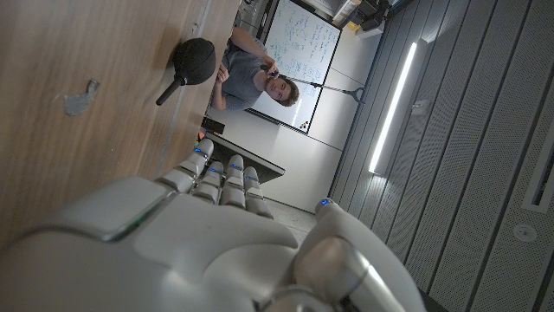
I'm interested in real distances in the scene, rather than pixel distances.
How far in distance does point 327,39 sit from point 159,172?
2356mm

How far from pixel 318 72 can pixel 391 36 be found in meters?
1.054

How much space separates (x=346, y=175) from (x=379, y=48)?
1599 mm

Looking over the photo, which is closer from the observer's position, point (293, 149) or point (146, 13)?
point (146, 13)

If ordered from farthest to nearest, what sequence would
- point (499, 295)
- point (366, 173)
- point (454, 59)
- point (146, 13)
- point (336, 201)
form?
1. point (336, 201)
2. point (366, 173)
3. point (454, 59)
4. point (499, 295)
5. point (146, 13)

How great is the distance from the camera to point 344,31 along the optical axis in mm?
2363

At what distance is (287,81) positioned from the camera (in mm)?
1461

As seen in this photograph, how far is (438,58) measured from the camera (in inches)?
65.24

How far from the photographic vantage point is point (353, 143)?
241.8 centimetres

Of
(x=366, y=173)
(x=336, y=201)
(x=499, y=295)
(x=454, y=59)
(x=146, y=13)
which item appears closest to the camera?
(x=146, y=13)

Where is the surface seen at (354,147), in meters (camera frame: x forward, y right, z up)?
(2.378, 1.008, 0.148)

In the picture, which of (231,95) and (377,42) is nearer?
(231,95)

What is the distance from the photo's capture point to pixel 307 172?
250.1cm

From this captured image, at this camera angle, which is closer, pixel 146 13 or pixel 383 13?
pixel 146 13

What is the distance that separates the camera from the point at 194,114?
47.8cm

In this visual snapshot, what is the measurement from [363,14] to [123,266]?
2825 millimetres

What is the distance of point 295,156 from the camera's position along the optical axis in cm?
243.4

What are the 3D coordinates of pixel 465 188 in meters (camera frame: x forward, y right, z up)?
(1.213, 1.214, -0.162)

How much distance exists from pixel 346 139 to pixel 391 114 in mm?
770

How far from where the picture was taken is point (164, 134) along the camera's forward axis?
32.7 centimetres

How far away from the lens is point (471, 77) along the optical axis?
1.367 meters

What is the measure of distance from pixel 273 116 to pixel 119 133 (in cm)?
198.4

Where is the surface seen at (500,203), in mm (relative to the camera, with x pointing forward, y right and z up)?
(1044, 1237, -214)
